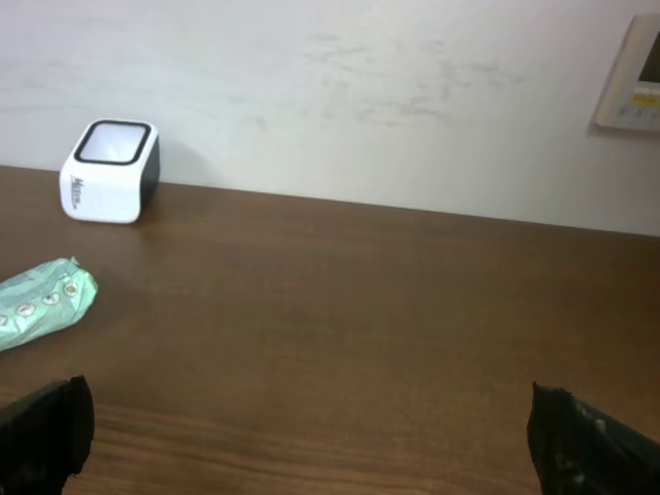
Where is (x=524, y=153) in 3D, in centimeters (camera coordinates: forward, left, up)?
(61.0, -25.8, 12.5)

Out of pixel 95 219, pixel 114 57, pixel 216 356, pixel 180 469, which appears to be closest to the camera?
pixel 180 469

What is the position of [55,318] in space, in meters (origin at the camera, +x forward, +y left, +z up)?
(0.325, 0.209, -0.054)

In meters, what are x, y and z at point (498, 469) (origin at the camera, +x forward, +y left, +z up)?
(0.289, -0.106, -0.141)

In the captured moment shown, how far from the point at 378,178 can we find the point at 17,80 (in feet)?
1.65

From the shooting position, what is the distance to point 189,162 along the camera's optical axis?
0.61 metres

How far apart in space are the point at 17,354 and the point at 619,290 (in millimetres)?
591

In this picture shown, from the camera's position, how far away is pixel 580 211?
2.130 ft

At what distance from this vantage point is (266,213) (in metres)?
0.57

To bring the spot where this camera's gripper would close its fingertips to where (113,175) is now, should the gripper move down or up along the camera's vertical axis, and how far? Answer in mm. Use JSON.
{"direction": "up", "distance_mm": 115}

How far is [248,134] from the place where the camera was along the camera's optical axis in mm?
596

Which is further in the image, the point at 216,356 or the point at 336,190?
the point at 336,190

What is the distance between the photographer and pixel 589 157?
0.61 m

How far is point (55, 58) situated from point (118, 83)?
84 millimetres

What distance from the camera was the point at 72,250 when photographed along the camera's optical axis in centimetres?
44.3

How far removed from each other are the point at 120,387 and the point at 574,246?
1.845 ft

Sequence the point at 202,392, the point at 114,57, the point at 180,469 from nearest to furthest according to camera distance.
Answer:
the point at 180,469 → the point at 202,392 → the point at 114,57

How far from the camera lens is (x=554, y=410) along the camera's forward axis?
89 mm

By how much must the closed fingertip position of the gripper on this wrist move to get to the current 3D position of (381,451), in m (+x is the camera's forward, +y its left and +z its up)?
(0.193, -0.039, -0.096)

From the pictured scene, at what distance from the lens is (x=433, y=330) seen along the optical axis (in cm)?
40.6

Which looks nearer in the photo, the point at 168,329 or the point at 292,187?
the point at 168,329

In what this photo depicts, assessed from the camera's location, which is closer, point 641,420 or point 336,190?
point 641,420

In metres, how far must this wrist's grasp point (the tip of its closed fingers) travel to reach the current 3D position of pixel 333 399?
0.24

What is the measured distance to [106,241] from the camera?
18.40 inches

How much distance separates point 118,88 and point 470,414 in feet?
1.82

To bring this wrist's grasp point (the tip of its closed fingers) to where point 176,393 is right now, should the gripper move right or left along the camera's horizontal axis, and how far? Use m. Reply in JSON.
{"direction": "left", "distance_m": 0.101}

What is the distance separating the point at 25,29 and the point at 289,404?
1.866 feet
